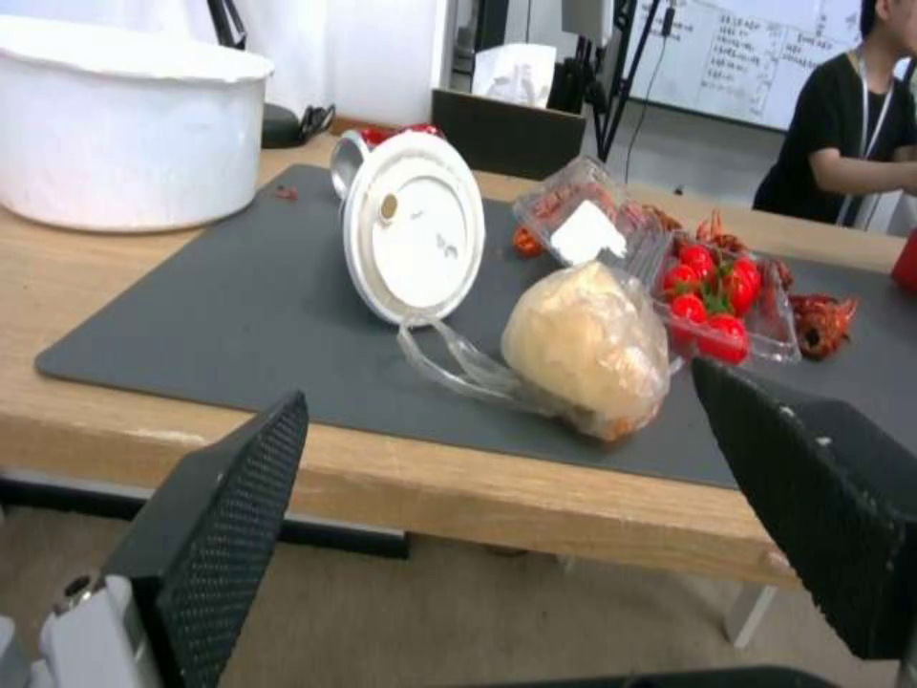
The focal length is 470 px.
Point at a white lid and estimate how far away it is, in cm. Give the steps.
Location: (412, 218)
Endpoints: (344, 233), (484, 220)
Span in pixels = √((484 - 344)² + (233 - 220)²) = 141 px
Actual span ≈ 8.8 cm
Distance = focal length × actual span / span in pixels = 470 × 8.8 / 141 = 29.3 cm
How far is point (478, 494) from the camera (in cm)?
20.2
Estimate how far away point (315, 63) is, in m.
0.742
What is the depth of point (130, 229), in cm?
34.0
